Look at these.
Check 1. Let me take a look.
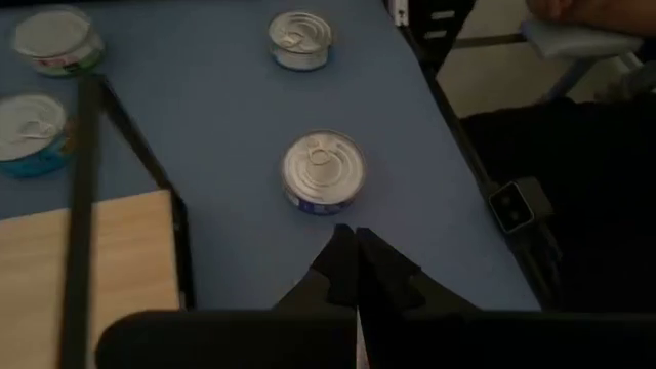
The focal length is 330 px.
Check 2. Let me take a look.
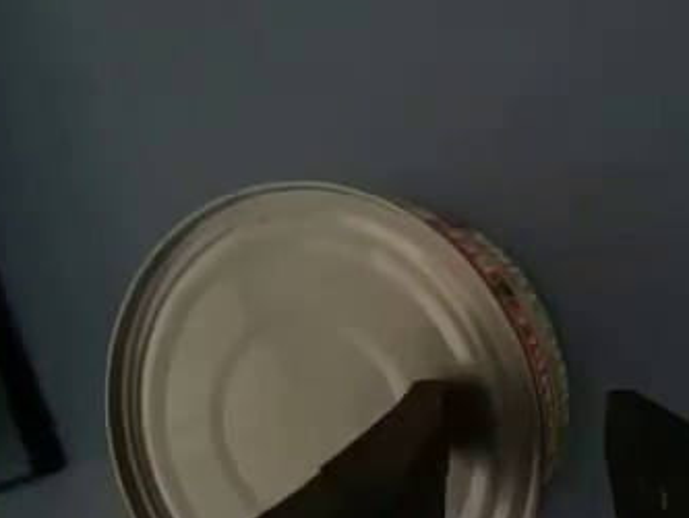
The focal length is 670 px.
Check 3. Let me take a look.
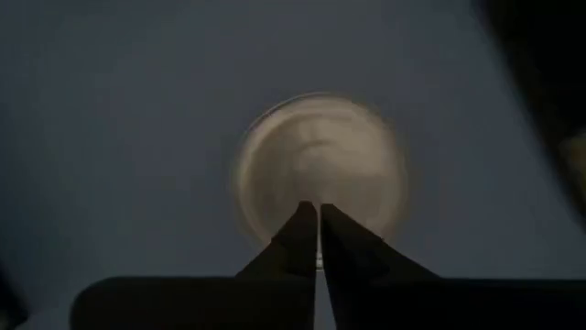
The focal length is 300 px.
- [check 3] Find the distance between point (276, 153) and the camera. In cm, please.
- The camera is 17.0 centimeters from point (276, 153).
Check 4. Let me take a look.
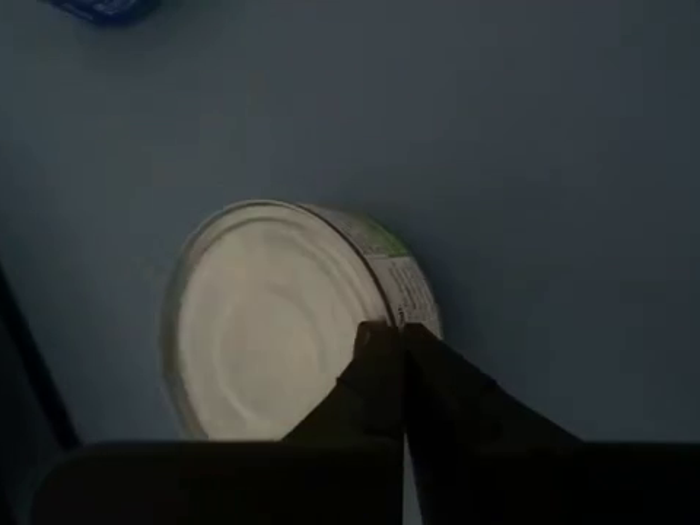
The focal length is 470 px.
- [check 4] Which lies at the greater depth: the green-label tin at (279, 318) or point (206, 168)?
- Farther: point (206, 168)
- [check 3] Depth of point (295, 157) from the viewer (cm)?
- That's 16.9 centimeters.
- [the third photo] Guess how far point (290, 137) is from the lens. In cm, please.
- Its depth is about 17.0 centimeters.
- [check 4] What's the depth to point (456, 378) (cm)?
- Point (456, 378) sits about 7.7 centimeters away.
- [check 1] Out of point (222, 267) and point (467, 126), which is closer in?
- Point (222, 267) is closest.
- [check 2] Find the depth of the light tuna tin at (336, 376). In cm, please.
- It's 11.9 centimeters away.
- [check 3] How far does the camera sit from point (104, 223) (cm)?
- 16.7 centimeters.
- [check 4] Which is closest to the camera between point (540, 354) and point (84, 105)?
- Point (540, 354) is nearer the lens.
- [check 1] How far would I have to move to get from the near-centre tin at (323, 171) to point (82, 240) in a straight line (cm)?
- Around 22.2 centimeters, point to point.
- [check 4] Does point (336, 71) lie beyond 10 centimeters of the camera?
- yes
